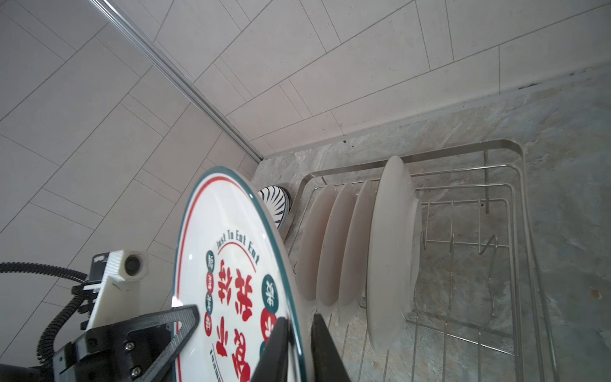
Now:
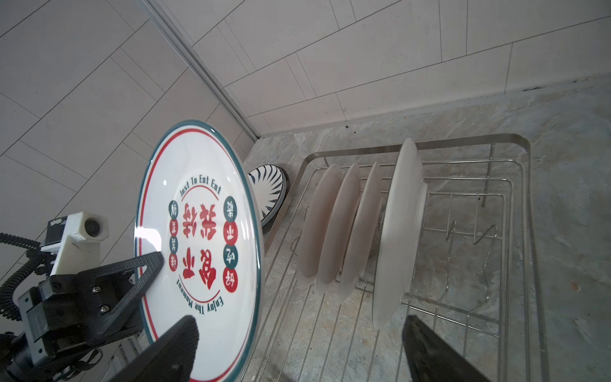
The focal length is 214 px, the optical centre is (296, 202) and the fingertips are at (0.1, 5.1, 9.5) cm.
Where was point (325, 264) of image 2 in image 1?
[324, 286]
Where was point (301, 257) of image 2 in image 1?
[301, 278]
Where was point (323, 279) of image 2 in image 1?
[325, 302]
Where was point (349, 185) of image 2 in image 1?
[342, 203]
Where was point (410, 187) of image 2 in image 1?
[396, 207]
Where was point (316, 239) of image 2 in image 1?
[312, 263]
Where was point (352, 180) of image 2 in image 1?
[345, 199]
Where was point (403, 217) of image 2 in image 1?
[391, 239]
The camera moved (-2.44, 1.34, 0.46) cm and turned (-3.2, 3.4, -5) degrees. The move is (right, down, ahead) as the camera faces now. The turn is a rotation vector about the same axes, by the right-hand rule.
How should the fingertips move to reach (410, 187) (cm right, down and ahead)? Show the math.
Same point in image 1: (396, 207)
Lens distortion: small
Without the rotation = (396, 207) rotated by (3.2, -3.4, 5) degrees = (381, 203)
Shift in x = 381 - 410 = -29 px
Pixels from centre = 381 - 296 = 85 px
Depth = (focal length × move right - pixels from centre × move ahead) / shift = (214 × (-2.44) - 85 × 0.46) / (-29) = (-522.16 - 39.1) / (-29) = -561.26 / (-29) = 19.4 cm
Right of the camera = (x - centre x) × depth / focal length = (410 - 296) × 19.4 / 214 = 10.3 cm
Down from the camera = (y - centre y) × depth / focal length = (187 - 202) × 19.4 / 214 = -1.4 cm
Offset = (right, down, depth) - fingertips = (10.3, -1.4, 19.4) - (0.1, 5.1, 9.5) = (10.2, -6.5, 9.9) cm
Between the fingers? no
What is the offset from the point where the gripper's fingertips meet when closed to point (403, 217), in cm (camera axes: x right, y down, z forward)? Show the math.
Same point in image 1: (391, 239)
Lens distortion: small
Without the rotation = (391, 239) rotated by (3.2, -3.4, 5) degrees = (372, 233)
Shift in x = 372 - 403 = -31 px
Pixels from centre = 372 - 296 = 76 px
Depth = (focal length × move right - pixels from centre × move ahead) / shift = (214 × (-2.44) - 76 × 0.46) / (-31) = (-522.16 - 34.96) / (-31) = -557.12 / (-31) = 18.0 cm
Right of the camera = (x - centre x) × depth / focal length = (403 - 296) × 18.0 / 214 = 9.0 cm
Down from the camera = (y - centre y) × depth / focal length = (217 - 202) × 18.0 / 214 = 1.3 cm
Offset = (right, down, depth) - fingertips = (9.0, 1.3, 18.0) - (0.1, 5.1, 9.5) = (8.9, -3.8, 8.5) cm
Between the fingers? no
